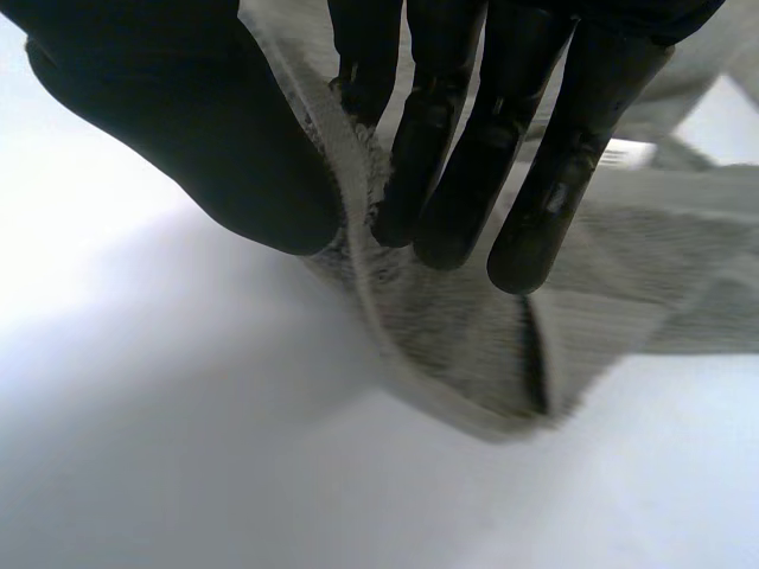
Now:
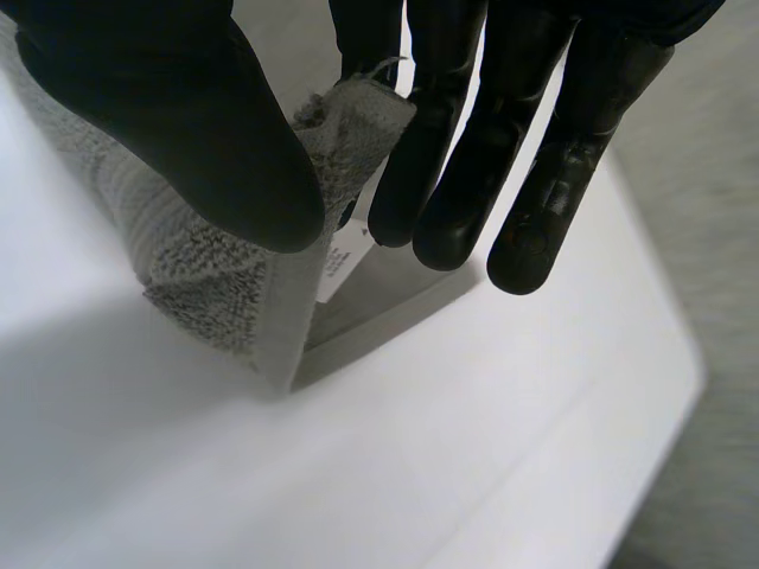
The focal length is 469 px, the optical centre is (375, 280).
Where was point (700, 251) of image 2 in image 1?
out of view
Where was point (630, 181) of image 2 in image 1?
out of view
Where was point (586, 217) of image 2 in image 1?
out of view
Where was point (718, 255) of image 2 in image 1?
out of view
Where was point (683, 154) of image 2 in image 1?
out of view
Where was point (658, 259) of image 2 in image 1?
out of view
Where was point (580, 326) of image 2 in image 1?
out of view
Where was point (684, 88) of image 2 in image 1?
out of view
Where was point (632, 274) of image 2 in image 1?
out of view
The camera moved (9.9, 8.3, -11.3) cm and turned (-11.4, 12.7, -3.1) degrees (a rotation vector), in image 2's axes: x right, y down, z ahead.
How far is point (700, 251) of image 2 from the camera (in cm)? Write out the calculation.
Same point in image 1: out of view, so can't triangulate
Estimated depth ≈ 62.2 cm
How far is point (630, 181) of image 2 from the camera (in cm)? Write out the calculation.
Same point in image 1: out of view, so can't triangulate
Estimated depth ≈ 65.7 cm
